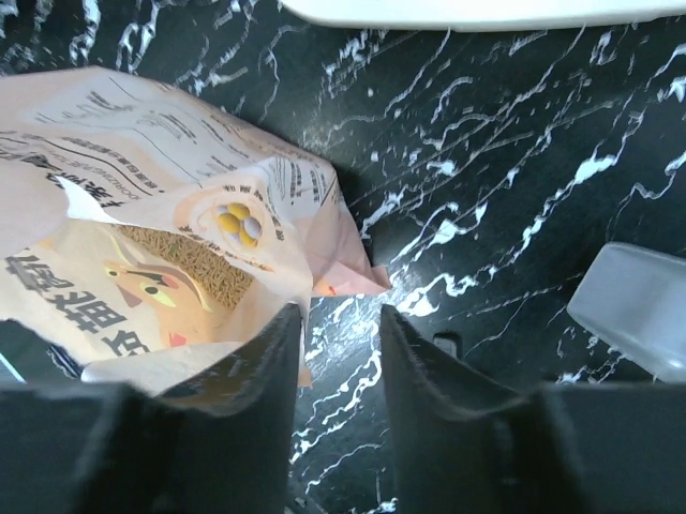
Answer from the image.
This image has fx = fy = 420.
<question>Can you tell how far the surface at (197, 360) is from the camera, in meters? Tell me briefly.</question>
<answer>Measured from the camera, the surface at (197, 360) is 0.188 m away.</answer>
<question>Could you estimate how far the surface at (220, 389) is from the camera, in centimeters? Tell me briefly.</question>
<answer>The range from the camera to the surface at (220, 389) is 7.7 cm.</answer>
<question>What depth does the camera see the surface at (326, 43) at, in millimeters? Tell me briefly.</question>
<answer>Measured from the camera, the surface at (326, 43) is 325 mm away.</answer>
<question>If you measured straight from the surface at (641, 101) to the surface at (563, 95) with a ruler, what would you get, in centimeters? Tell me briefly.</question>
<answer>Measured point to point, the surface at (641, 101) and the surface at (563, 95) are 4.9 cm apart.</answer>
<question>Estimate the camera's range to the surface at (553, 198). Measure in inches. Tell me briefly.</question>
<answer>The surface at (553, 198) is at a depth of 11.9 in.</answer>
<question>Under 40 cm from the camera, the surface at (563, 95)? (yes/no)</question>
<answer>Yes</answer>
